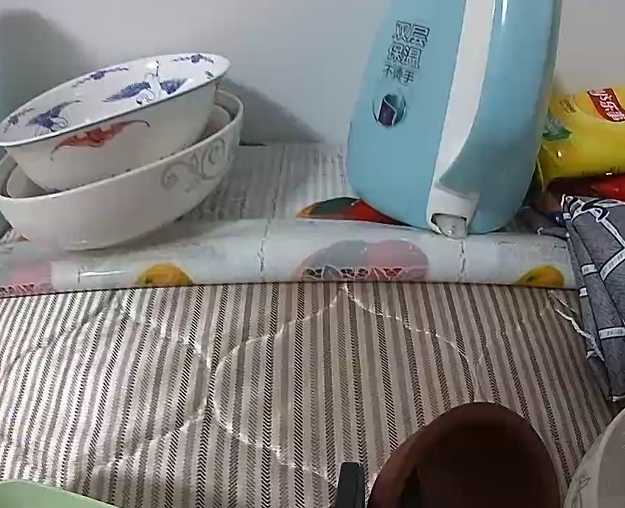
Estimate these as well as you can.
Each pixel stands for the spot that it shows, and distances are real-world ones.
**Measure the straight-line distance from point [478, 304] to point [544, 475].**
They're about 0.174 m apart.

**What depth would a depth sensor at the camera report for point [327, 9]?**
0.344 m or so.

**Looking at this photo, what's the depth of point [369, 242]?**
0.266 m from the camera.

